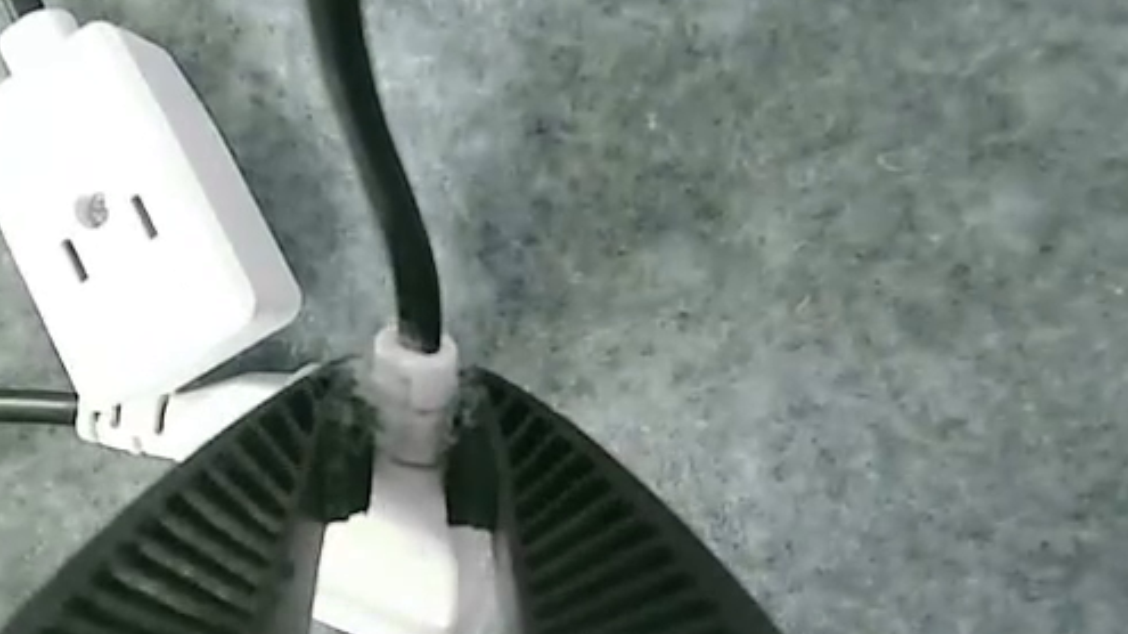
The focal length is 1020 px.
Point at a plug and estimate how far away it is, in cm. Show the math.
Pixel: (142, 242)
Endpoints: (32, 15), (203, 373)
Size in pixels = sqrt((203 - 32)^2 + (373 - 15)^2) = 397 px
Real size: about 5.8 cm
Distance from the camera = focal length * real size / size in pixels = 1020 * 5.8 / 397 = 14.9 cm
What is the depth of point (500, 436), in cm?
11.6
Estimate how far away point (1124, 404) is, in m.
0.143
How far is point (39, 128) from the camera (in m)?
0.145
